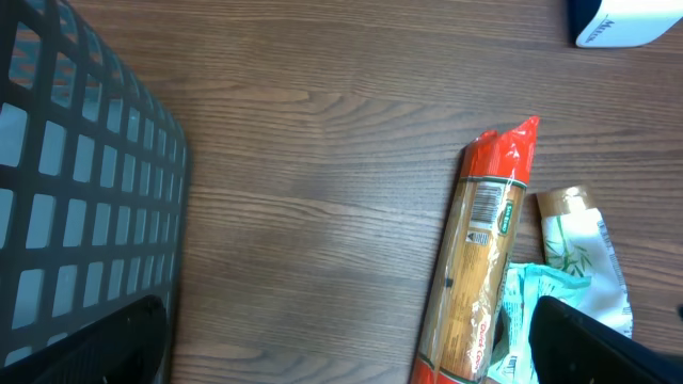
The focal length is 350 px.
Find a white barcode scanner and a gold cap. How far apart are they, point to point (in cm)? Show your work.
White barcode scanner: pixel (610, 22), depth ≈ 35.3 cm
Gold cap: pixel (566, 201), depth ≈ 33.9 cm
Difference in the image plane ≈ 19.2 cm
Depth difference = 35.3 − 33.9 = 1.4 cm
Straight-line distance = √(difference in the image plane² + depth difference²) = √(19.2² + 1.4²) = 19.3 cm
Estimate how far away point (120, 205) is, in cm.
22.9
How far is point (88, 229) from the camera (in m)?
0.198
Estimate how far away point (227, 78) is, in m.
0.393
